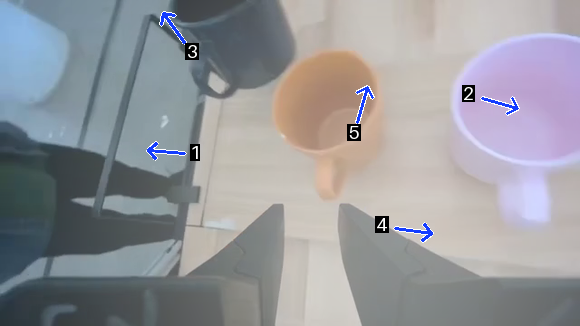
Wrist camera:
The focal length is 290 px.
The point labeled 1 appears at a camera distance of 1633 mm.
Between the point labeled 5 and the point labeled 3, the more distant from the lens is the point labeled 3.
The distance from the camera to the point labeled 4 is 262 mm.
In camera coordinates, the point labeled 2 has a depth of 243 mm.
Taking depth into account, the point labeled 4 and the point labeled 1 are 1647 mm apart.
